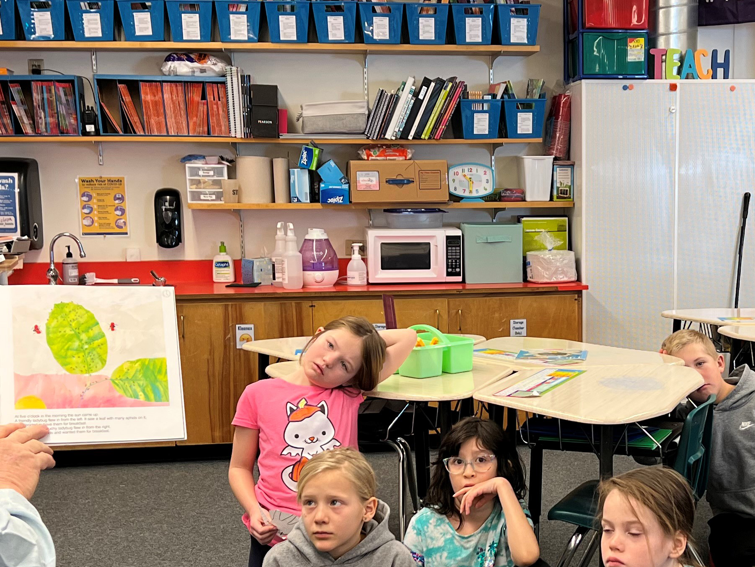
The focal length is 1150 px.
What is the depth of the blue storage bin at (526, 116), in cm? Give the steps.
Opposite edges: (502, 117), (545, 117)
Actual size ≈ 22.3 cm
Size in the image = 545 - 502 = 43 px
Distance = focal length × actual size / size in the image = 1150 × 22.3 / 43 = 596.4 cm
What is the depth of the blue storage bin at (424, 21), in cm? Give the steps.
Opposite edges: (405, 23), (448, 23)
Actual size ≈ 21.3 cm
Size in the image = 448 - 405 = 43 px
Distance = focal length × actual size / size in the image = 1150 × 21.3 / 43 = 569.7 cm
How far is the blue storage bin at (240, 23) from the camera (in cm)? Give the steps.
Opposite edges: (215, 12), (261, 12)
Actual size ≈ 22.4 cm
Size in the image = 261 - 215 = 46 px
Distance = focal length × actual size / size in the image = 1150 × 22.4 / 46 = 560.0 cm
